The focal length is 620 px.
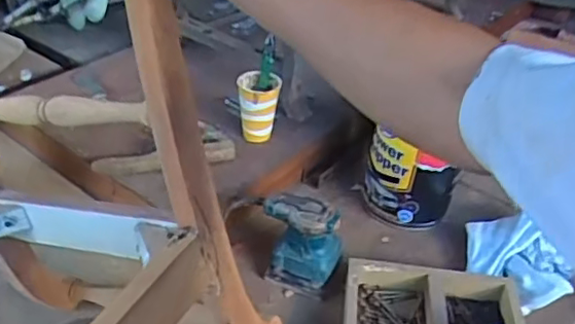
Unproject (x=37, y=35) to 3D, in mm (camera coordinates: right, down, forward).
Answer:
(-670, -339, 1646)

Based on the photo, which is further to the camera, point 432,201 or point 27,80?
point 27,80

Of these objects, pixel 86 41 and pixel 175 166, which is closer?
pixel 175 166

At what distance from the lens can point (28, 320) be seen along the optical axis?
2.929 ft

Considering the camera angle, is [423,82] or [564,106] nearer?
[564,106]

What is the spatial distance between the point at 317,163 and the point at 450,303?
1.374 feet

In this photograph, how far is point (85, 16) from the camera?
1567mm

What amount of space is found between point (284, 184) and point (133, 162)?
32.4 centimetres

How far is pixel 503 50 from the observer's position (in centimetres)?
36.7

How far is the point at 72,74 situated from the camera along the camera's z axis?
1.39 metres

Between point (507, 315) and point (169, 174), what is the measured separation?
59.4cm

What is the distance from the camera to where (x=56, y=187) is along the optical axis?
1186 mm

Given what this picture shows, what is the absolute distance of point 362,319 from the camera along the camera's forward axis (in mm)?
925

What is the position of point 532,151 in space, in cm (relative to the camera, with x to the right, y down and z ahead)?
(12.7, -0.5, 32.3)

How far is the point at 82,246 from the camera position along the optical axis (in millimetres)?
736

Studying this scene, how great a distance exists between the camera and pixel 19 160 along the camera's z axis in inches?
47.25

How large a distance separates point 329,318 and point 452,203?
1.196 ft

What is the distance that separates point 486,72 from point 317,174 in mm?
922

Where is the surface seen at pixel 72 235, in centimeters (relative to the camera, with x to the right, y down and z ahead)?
(-25.7, 8.7, 73.5)

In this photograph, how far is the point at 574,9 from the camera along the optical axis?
235.5 centimetres

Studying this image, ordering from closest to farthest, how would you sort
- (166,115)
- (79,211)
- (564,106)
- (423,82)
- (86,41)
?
1. (564,106)
2. (423,82)
3. (166,115)
4. (79,211)
5. (86,41)

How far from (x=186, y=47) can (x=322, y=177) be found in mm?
416

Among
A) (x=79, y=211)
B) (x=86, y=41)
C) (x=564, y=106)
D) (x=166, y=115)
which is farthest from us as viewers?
(x=86, y=41)
